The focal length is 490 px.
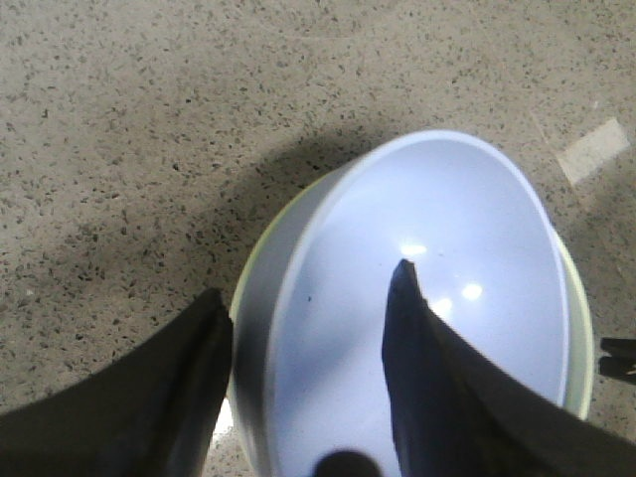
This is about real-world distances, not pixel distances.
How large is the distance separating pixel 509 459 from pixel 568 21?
0.273 metres

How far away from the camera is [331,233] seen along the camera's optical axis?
186mm

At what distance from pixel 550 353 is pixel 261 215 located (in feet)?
0.407

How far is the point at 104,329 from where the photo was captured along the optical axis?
7.38 inches

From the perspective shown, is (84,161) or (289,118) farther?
(289,118)

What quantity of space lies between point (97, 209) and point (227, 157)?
5.5cm

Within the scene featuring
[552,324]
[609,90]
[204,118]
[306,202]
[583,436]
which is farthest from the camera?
[609,90]

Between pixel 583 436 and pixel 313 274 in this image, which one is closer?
pixel 583 436

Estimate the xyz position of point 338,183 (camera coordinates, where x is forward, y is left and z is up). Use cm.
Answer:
(13.3, -0.5, 0.9)

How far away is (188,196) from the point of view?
0.203 m

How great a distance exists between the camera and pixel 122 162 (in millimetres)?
198

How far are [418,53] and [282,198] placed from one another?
102mm

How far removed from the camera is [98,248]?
191mm

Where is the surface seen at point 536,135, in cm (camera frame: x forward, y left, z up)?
(25.4, -11.3, 4.2)

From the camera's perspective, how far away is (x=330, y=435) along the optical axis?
7.40 inches

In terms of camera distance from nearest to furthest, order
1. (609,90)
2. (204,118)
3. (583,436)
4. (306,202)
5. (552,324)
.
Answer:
(583,436) → (306,202) → (552,324) → (204,118) → (609,90)

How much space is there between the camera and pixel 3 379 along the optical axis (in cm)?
17.6

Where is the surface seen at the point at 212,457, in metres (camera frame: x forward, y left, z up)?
(0.191, 0.041, -0.094)

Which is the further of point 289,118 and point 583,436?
point 289,118

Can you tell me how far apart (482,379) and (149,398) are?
52 mm

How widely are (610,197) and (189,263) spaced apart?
219mm

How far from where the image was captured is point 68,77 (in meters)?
0.197

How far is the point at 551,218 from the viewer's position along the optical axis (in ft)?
0.818
